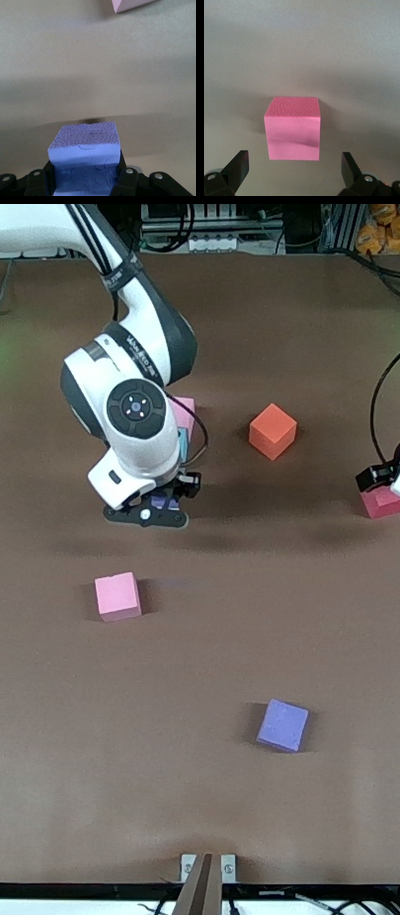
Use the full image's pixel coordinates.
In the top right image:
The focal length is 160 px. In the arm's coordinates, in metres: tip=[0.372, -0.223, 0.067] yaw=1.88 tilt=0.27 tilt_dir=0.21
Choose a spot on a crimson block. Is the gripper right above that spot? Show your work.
Crimson block: pixel (292, 128)
Where the gripper would land: (296, 148)
Gap right in the picture ≈ -0.002 m
Gap up in the picture ≈ 0.026 m
Picture right, in the arm's axes = (cos(yaw), sin(yaw)) = (cos(1.88), sin(1.88)) = (-0.304, 0.953)
Picture up, in the arm's axes = (-sin(yaw), cos(yaw)) = (-0.953, -0.304)
Move = gap right × picture right + gap up × picture up = -0.002 × (-0.304, 0.953) + 0.026 × (-0.953, -0.304) = (-0.024, -0.010) m
Target = tip + move = (0.372, -0.223) + (-0.024, -0.010) = (0.348, -0.233) m
Length of the move = √((-0.024)² + (-0.010)²) = 0.026 m
Lined up (within 0.02 m)? 0.026 ≥ 0.02, so no
